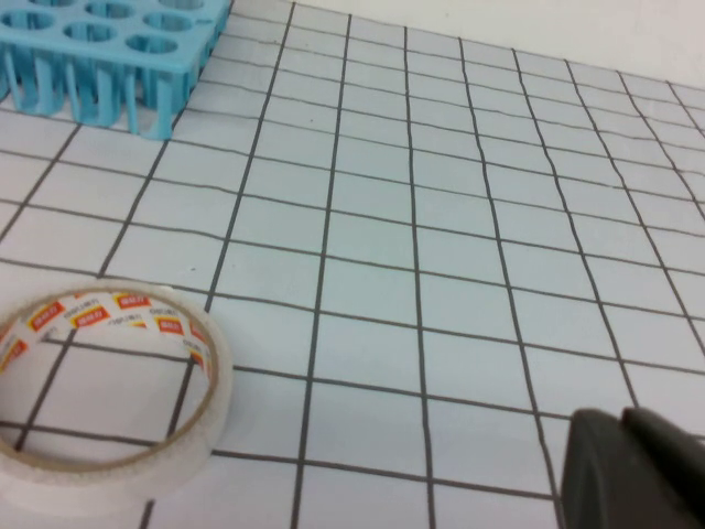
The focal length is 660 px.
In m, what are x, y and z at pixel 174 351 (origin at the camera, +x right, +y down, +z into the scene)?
(-0.072, 0.034, 0.284)

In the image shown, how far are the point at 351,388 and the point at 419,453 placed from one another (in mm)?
40

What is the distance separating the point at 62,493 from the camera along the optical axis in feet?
0.720

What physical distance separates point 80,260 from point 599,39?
1.657 ft

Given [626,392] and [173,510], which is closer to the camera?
[173,510]

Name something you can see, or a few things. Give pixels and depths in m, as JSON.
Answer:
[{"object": "tape roll", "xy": [132, 312], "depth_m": 0.281}]

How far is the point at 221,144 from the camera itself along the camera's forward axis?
1.347 ft

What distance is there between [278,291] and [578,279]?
17.6 cm

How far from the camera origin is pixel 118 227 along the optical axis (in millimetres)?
337

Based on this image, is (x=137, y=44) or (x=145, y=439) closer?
(x=145, y=439)

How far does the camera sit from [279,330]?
308mm

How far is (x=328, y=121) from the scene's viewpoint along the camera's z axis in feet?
1.498

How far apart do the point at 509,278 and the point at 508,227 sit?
0.048 meters

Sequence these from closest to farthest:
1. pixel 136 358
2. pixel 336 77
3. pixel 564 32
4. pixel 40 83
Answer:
1. pixel 136 358
2. pixel 40 83
3. pixel 336 77
4. pixel 564 32

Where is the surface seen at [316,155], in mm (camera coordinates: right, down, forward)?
(-17, -74, 423)

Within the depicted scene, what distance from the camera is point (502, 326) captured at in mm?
340

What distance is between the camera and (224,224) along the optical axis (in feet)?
1.167

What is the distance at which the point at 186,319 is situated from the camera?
0.906ft
